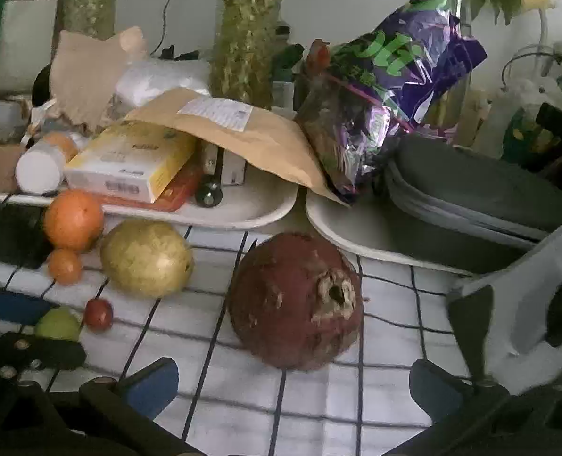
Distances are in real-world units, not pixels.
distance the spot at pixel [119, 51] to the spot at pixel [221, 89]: 150 millimetres
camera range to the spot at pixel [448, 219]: 230 millimetres
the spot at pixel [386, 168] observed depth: 295 millimetres
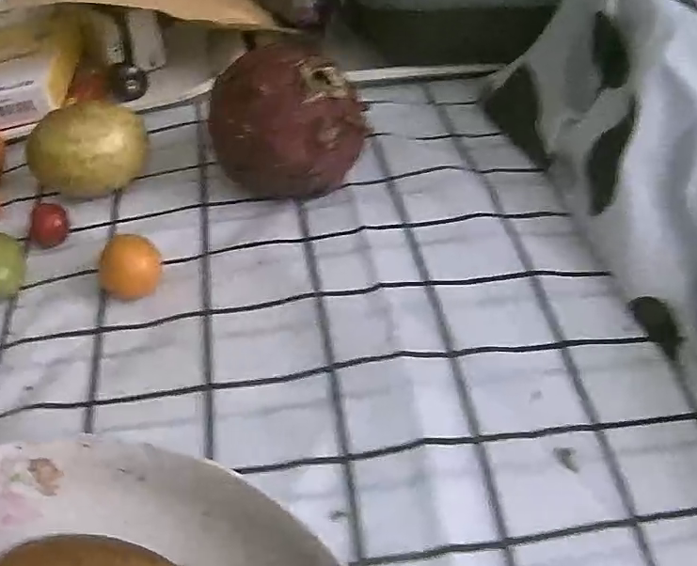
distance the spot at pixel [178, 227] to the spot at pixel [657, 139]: 228 millimetres
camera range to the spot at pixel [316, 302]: 288 millimetres
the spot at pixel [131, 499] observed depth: 199 millimetres
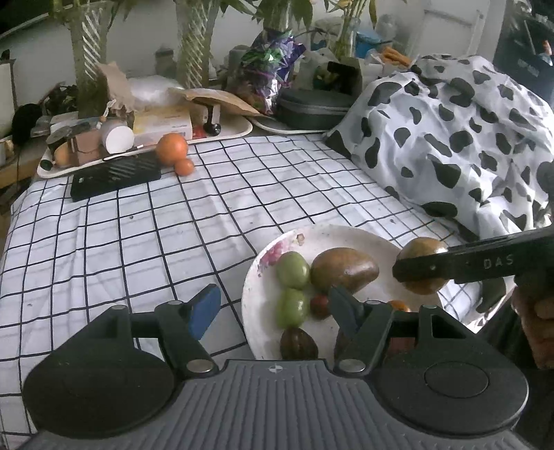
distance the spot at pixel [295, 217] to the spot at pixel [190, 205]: 135 millimetres
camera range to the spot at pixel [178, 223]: 289 millimetres
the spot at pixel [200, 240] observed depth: 277 millimetres
